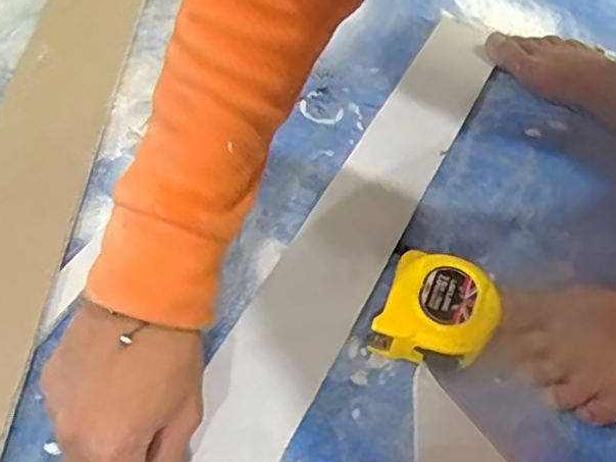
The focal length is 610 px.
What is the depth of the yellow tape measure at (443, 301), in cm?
43.5
